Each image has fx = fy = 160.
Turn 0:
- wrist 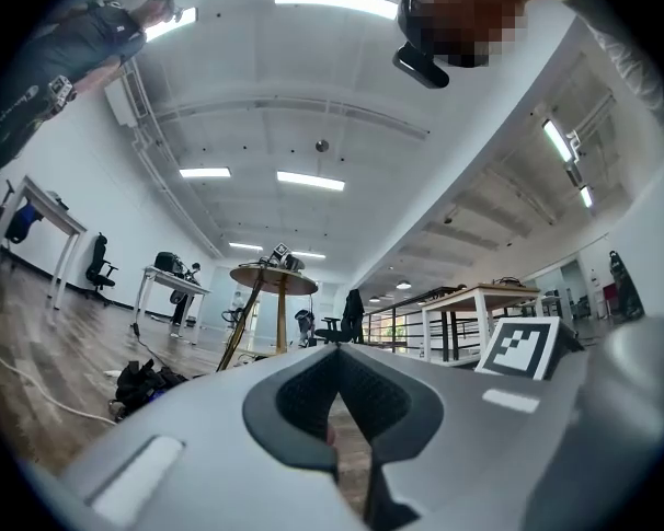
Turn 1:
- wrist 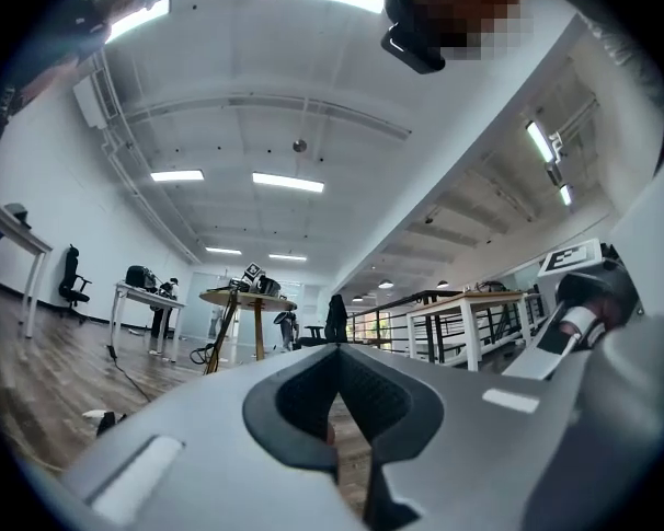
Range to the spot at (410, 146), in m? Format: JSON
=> {"value_m": 6.08}
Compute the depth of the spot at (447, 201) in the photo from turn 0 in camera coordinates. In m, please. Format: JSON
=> {"value_m": 5.36}
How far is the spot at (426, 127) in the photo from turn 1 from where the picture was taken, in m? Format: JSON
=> {"value_m": 4.91}
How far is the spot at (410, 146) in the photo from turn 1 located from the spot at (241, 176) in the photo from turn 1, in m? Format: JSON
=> {"value_m": 9.89}
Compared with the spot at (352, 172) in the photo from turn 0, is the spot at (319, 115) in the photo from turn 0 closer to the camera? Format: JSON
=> {"value": true}
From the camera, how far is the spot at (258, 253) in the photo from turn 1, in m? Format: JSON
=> {"value_m": 17.27}
